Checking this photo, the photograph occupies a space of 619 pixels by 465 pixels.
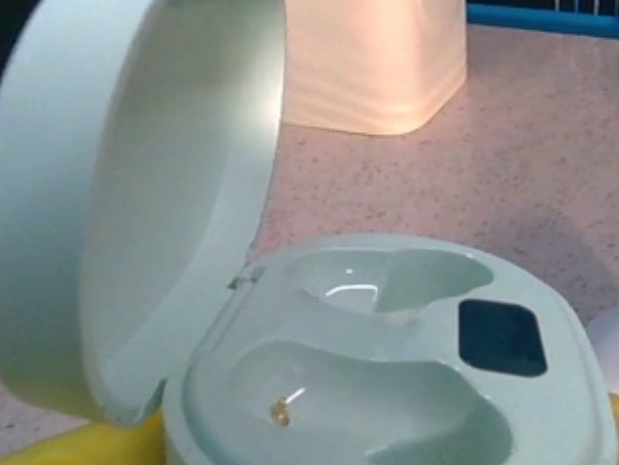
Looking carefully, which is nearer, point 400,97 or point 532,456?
point 532,456

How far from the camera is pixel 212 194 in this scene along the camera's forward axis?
99 millimetres

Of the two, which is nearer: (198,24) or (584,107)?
(198,24)

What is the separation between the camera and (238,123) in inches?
3.94

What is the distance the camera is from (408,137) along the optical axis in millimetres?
485

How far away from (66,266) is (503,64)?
1.810 feet

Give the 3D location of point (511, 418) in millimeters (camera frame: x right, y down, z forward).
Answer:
(17, 15, 63)

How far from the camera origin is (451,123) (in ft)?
1.615

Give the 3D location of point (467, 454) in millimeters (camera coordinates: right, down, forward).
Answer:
(13, 18, 65)

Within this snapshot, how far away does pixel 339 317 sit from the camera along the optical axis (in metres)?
0.079

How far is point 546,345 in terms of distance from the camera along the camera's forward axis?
7.5 cm

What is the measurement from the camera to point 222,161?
100mm

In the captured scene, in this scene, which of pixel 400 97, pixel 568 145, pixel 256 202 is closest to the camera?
pixel 256 202

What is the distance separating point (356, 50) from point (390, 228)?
12.5 cm

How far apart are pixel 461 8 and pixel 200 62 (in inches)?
18.16

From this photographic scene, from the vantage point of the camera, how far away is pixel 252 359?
0.234 feet

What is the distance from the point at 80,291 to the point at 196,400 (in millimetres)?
17

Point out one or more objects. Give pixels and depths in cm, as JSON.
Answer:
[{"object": "charging case", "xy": [382, 418], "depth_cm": 6.8}]
